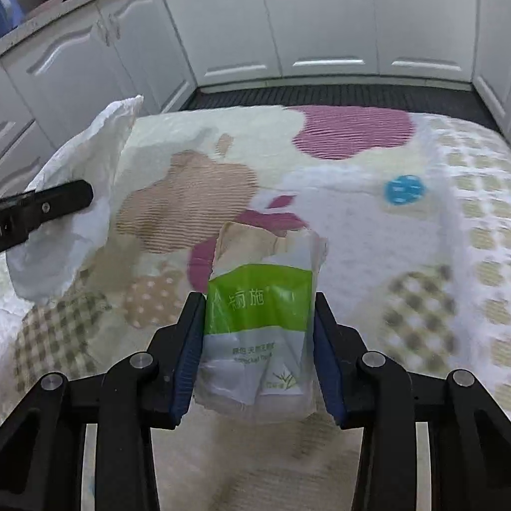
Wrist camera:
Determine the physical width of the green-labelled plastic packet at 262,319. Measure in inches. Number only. 1.5
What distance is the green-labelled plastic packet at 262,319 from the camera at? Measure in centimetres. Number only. 9.9
